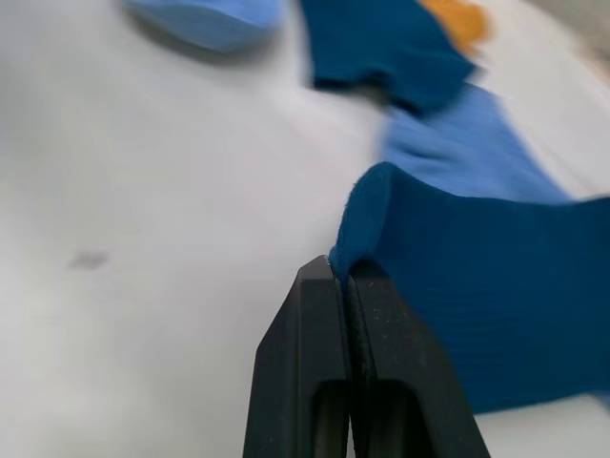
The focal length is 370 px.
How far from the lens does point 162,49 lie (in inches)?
6.36

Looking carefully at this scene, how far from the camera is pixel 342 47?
19.9 cm

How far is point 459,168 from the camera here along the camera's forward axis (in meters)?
0.184

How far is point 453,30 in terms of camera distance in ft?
0.769

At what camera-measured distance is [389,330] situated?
6.4cm

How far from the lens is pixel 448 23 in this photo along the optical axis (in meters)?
0.236

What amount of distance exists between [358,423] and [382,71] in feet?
0.584

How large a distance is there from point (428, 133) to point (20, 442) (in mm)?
192

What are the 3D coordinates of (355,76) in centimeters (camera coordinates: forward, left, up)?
(18.9, -2.5, 7.8)

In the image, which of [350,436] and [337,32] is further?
[337,32]

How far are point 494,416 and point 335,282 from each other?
0.318 feet

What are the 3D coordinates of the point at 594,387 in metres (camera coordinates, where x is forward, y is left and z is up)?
(0.143, -0.112, -0.061)

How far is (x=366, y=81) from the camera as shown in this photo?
19.7 cm

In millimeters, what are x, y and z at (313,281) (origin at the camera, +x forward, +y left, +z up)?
(74, -1, -10)

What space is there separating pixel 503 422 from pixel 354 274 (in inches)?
3.85

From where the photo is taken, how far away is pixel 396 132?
0.181 metres

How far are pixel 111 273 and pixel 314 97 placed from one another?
11.8cm

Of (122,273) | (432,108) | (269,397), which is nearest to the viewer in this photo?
(269,397)

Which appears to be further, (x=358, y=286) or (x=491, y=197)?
(x=491, y=197)

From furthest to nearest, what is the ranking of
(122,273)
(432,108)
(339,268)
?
(432,108)
(122,273)
(339,268)

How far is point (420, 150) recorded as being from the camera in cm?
17.9

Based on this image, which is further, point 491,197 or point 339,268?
point 491,197

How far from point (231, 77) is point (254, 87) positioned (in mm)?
11
